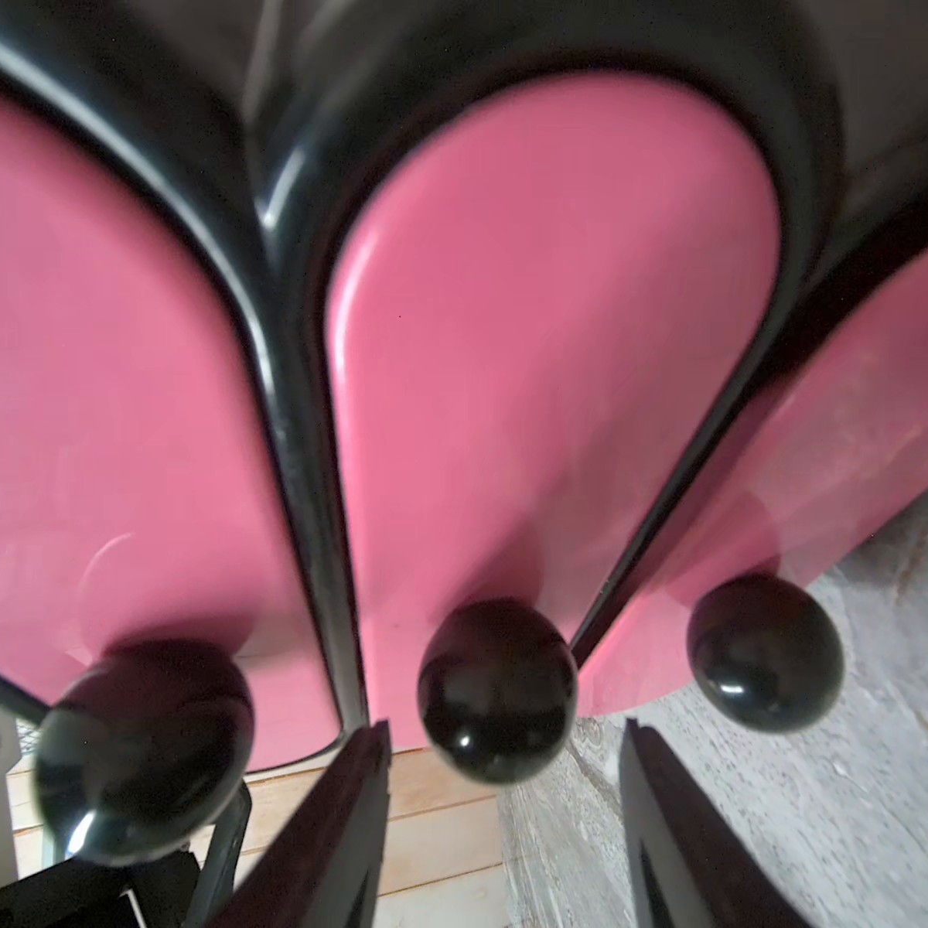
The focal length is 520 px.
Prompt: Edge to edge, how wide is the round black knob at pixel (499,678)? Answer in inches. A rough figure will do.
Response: roughly 1 in

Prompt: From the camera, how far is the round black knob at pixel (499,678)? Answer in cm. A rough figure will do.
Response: Somewhere near 9 cm.

